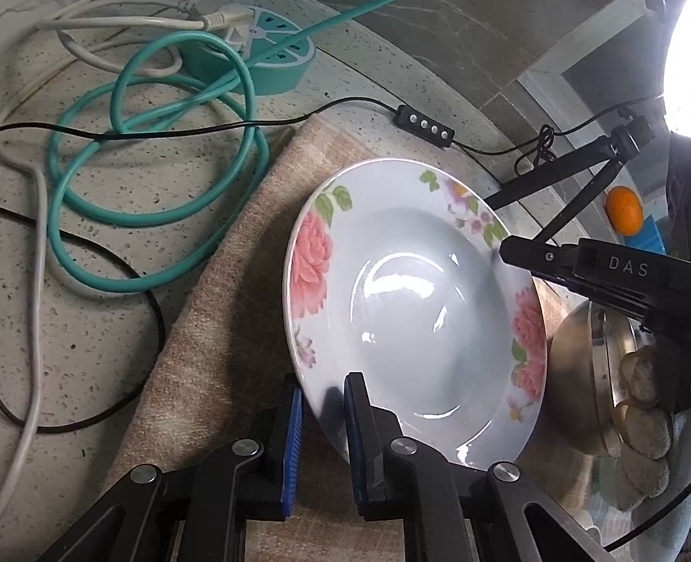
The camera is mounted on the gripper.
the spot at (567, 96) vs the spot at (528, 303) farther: the spot at (567, 96)
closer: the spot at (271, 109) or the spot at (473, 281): the spot at (473, 281)
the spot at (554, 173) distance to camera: 25.8 cm
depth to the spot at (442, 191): 19.2 cm
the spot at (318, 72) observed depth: 28.1 cm
